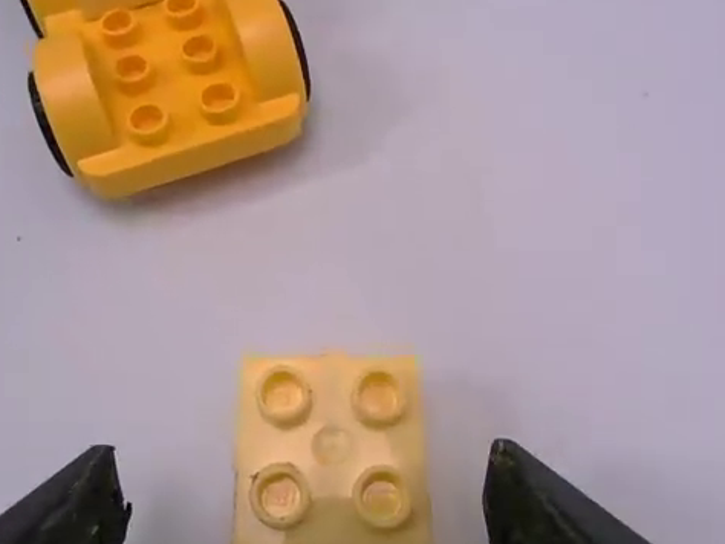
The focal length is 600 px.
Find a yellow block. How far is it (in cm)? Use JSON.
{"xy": [331, 495], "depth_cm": 9.2}
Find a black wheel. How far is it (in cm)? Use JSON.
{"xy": [31, 81], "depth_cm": 13.1}
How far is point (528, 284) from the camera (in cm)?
13.1
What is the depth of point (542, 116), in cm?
15.3
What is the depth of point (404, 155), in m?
0.15
